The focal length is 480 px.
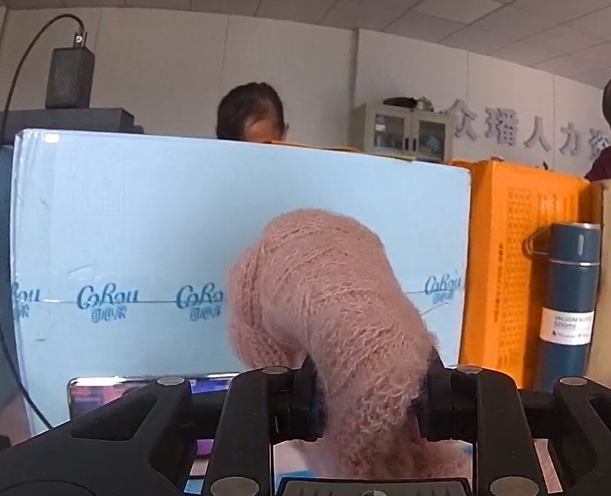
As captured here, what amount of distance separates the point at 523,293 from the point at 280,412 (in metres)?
0.514

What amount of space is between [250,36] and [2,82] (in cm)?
231.7

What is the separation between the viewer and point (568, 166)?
467.1 cm

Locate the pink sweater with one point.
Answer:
(330, 305)

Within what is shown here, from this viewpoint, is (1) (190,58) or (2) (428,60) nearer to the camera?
(1) (190,58)

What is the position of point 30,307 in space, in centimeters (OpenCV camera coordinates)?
(-23.0, 5.0, 34.7)

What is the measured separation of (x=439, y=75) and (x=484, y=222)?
13.959 feet

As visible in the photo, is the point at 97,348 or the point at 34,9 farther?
the point at 34,9

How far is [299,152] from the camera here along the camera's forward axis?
1.423 ft

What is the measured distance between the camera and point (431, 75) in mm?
4274

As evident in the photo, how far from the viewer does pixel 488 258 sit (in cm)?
51.3

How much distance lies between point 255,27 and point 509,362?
4.096 metres

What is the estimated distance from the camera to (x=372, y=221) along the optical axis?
47.1cm

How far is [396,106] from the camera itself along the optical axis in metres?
3.982

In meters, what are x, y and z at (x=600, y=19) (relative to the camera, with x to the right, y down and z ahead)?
(2.332, -1.877, 2.999)

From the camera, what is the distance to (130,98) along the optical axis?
12.313ft

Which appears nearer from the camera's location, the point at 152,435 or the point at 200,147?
the point at 152,435

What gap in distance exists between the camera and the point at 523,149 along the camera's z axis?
4526mm
